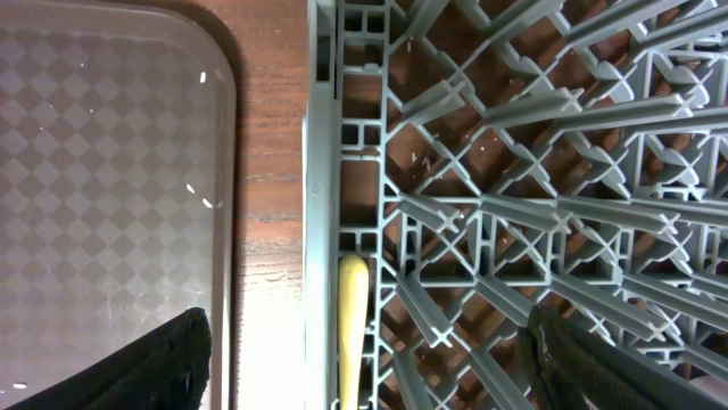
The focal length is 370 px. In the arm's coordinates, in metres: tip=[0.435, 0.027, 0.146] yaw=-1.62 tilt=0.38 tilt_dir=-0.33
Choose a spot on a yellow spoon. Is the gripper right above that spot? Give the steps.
Yellow spoon: at (353, 265)
Spot straight below the gripper: (337, 244)
Offset right in the picture ≈ 0.010 m
Offset up in the picture ≈ -0.011 m
Picture right, in the arm's axes = (cos(yaw), sin(yaw)) = (cos(-1.62), sin(-1.62)) = (-0.049, -0.999)
Picture up, in the arm's axes = (-sin(yaw), cos(yaw)) = (0.999, -0.049)
Move = offset right × picture right + offset up × picture up = 0.010 × (-0.049, -0.999) + (-0.011) × (0.999, -0.049) = (-0.011, -0.009) m
New position = tip + move = (0.435, 0.027) + (-0.011, -0.009) = (0.424, 0.018) m
Distance to move = √((-0.011)² + (-0.009)²) = 0.014 m
Lined up (within 0.02 m)? 0.014 < 0.02, so yes
